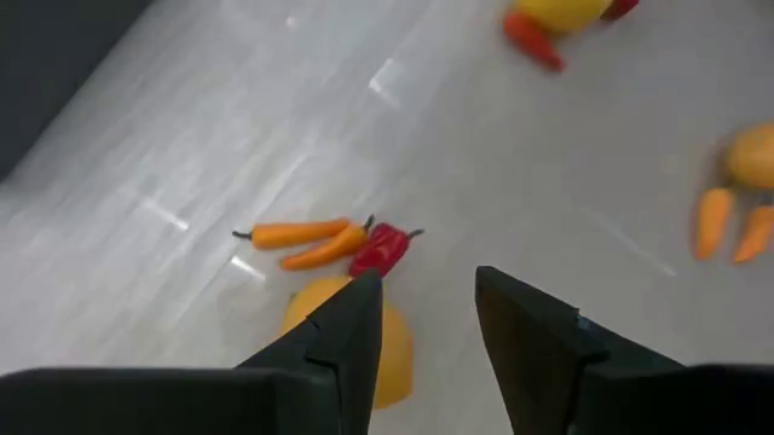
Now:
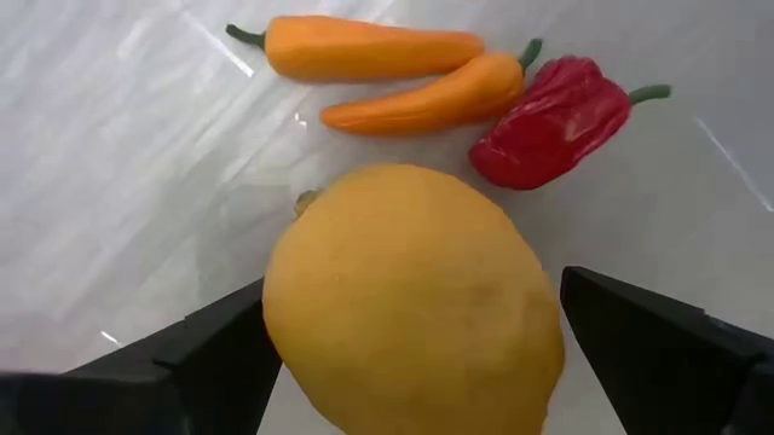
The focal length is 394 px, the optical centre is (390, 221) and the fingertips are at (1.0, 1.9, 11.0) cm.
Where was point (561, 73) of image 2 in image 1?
[379, 230]
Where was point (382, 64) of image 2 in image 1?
[305, 238]
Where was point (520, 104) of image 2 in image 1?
[366, 244]
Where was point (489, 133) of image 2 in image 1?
[354, 259]
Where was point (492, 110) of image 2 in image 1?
[354, 249]
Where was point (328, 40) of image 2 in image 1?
[280, 232]
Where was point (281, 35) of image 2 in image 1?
[260, 231]
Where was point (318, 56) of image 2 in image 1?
[277, 238]
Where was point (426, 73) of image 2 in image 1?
[324, 237]
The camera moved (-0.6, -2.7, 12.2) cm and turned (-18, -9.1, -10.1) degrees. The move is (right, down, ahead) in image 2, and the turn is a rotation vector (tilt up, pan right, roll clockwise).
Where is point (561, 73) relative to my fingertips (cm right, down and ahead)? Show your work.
Same point in image 1: (379, 230)
Lens distortion: small
With the camera's turn undone = (379, 230) rotated by (18, 9.1, 10.1) degrees = (453, 106)
Disparity in x = 453 − 561 = -108 px
Pixels from centre = 453 − 390 = 63 px
Depth = (focal length × move right − pixels from centre × move ahead) ÷ disparity = (394 × (-0.6) − 63 × 12.2) ÷ (-108) = (-236.4 − 768.6) ÷ (-108) = -1005 ÷ (-108) = 9.3 cm
Right of the camera = (x − centre x) × depth ÷ focal length = (561 − 390) × 9.3 ÷ 394 = 4.0 cm
Down from the camera = (y − centre y) × depth ÷ focal length = (73 − 221) × 9.3 ÷ 394 = -3.5 cm
From the fingertips = (right, down, depth) − fingertips = (4.0, -3.5, 9.3) − (1.0, 1.9, 11.0) = (3.0, -5.4, -1.7) cm
Between the fingers? no
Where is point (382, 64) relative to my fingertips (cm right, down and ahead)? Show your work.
Same point in image 1: (305, 238)
Lens distortion: small
With the camera's turn undone = (305, 238) rotated by (18, 9.1, 10.1) degrees = (376, 103)
Disparity in y = 103 − 64 = 39 px
Pixels from centre = 103 − 221 = -118 px
Depth = (focal length × move down − pixels from centre × move ahead) ÷ disparity = (394 × (-2.7) − (-118) × 12.2) ÷ 39 = (-1063.8 − (-1439.6)) ÷ 39 = 375.8 ÷ 39 = 9.6 cm
Right of the camera = (x − centre x) × depth ÷ focal length = (382 − 390) × 9.6 ÷ 394 = -0.2 cm
Down from the camera = (y − centre y) × depth ÷ focal length = (64 − 221) × 9.6 ÷ 394 = -3.8 cm
From the fingertips = (right, down, depth) − fingertips = (-0.2, -3.8, 9.6) − (1.0, 1.9, 11.0) = (-1.2, -5.7, -1.4) cm
Between the fingers? no
